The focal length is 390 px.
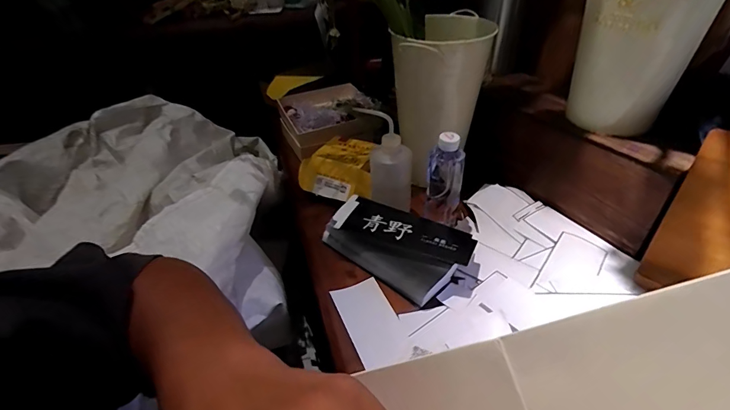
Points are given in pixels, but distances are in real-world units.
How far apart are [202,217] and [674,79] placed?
709 mm

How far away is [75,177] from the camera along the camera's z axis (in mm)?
756

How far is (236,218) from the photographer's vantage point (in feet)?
1.875

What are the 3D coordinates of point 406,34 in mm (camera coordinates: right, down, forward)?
(67, -273, 632)

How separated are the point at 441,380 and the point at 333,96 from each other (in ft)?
2.921

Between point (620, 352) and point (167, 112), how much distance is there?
81.8 centimetres

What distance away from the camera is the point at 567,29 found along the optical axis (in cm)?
76.2

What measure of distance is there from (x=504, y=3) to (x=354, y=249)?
578 mm

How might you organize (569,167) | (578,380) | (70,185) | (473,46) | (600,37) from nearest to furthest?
(578,380) < (600,37) < (473,46) < (569,167) < (70,185)

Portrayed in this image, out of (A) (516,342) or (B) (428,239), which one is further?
(B) (428,239)

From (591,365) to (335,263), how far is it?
1.635 feet

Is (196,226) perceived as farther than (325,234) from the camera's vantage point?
No

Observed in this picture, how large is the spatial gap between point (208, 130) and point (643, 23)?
0.733 meters

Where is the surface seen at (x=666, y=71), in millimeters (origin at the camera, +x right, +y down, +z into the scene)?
(427, -189, 558)

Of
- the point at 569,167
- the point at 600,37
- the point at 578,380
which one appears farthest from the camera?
the point at 569,167

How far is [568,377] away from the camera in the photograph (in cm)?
17.9

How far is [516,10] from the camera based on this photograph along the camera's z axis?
0.803 meters

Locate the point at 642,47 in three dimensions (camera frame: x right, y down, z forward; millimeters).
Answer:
(381, -216, 541)

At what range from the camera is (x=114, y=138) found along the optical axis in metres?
0.738

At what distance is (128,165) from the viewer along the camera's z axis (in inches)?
27.32

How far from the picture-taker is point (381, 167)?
25.26 inches

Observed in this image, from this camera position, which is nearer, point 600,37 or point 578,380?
point 578,380

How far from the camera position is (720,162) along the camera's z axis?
1.659 feet
